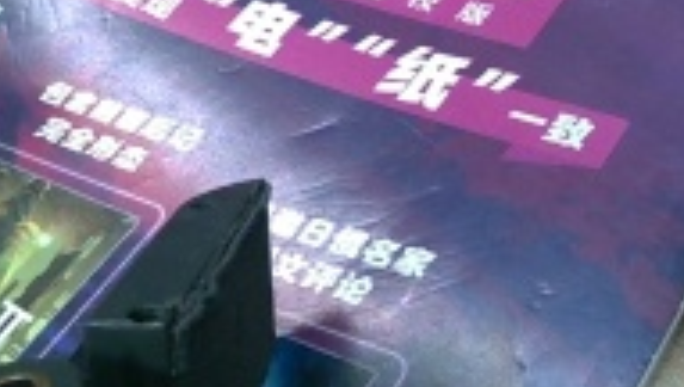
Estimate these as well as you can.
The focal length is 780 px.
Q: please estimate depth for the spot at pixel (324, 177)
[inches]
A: 4.8 inches
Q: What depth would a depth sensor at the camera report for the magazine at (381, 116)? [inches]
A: 4.9 inches
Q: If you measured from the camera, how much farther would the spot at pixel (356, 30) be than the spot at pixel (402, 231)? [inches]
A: 0.9 inches
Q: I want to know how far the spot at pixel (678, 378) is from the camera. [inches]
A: 3.9 inches
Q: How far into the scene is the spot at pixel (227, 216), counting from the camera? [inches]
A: 3.4 inches
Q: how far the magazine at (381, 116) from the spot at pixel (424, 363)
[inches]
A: 1.6 inches
